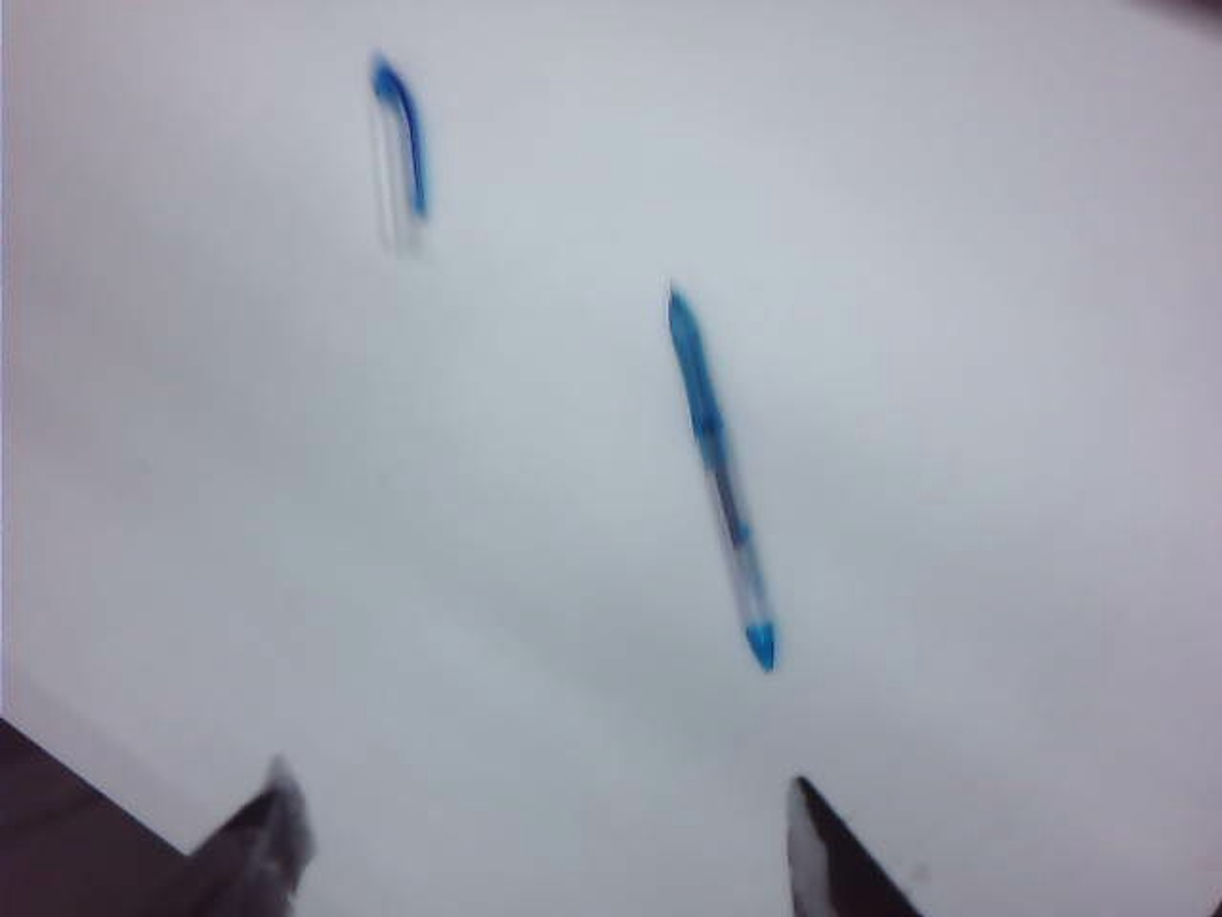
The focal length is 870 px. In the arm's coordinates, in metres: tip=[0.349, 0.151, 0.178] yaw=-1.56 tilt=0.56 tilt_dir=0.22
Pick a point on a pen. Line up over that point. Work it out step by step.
Pen: at (684, 333)
Going straight down, the gripper lands at: (688, 557)
Gap right in the picture ~ -0.002 m
Gap up in the picture ~ 0.081 m
Picture right, in the arm's axes = (cos(yaw), sin(yaw)) = (cos(-1.56), sin(-1.56)) = (0.011, -1.000)
Picture up, in the arm's axes = (-sin(yaw), cos(yaw)) = (1.000, 0.011)
Move = gap right * picture right + gap up * picture up = -0.002 * (0.011, -1.000) + 0.081 * (1.000, 0.011) = (0.081, 0.003) m
Goal = tip + move = (0.349, 0.151) + (0.081, 0.003) = (0.430, 0.154) m
Distance to move = sqrt(0.081**2 + 0.003**2) = 0.081 m
Lined up to begin with (within 0.02 m)? 0.081 >= 0.02, so no
